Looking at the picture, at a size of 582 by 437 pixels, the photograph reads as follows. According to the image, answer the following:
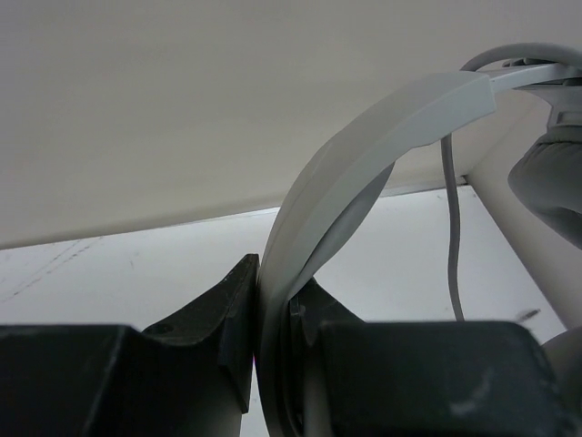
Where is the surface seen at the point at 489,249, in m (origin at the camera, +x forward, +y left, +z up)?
(0.793, -0.441, -0.059)

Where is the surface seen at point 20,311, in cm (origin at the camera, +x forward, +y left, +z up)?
(54.3, 42.1, -13.6)

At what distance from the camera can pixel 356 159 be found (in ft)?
0.295

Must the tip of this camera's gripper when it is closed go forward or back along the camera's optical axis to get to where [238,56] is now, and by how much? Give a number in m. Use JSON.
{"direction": "forward", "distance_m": 0.289}

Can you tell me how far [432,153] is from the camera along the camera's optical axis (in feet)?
2.624

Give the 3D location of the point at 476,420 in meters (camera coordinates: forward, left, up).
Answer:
(0.029, -0.015, -0.016)

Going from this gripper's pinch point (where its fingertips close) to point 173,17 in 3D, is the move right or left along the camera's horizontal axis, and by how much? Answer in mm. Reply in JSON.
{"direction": "left", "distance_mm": 122}

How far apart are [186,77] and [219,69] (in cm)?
4.2

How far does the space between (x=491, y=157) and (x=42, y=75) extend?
3.011 feet

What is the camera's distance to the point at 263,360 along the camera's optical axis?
0.346 ft

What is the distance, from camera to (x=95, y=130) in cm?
46.1

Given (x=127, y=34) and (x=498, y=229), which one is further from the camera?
(x=498, y=229)

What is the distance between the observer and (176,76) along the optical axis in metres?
0.433

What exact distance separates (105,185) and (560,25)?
0.776 meters

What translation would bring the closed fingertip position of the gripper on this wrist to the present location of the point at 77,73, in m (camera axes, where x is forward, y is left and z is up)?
(0.242, 0.234, 0.184)

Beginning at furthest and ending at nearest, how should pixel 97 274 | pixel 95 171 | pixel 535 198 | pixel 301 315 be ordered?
pixel 97 274
pixel 95 171
pixel 535 198
pixel 301 315

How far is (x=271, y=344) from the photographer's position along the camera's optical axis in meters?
0.104

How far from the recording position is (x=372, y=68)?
0.526m

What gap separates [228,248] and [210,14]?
1.305ft

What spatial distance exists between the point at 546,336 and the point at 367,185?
0.807 metres

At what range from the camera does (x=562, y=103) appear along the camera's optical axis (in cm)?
11.4

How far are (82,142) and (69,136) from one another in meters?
0.017

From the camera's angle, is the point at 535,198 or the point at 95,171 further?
the point at 95,171

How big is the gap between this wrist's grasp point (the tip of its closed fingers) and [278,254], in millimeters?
49

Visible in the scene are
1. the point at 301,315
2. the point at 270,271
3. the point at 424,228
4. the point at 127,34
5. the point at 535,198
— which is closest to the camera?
the point at 301,315

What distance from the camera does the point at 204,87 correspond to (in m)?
0.460
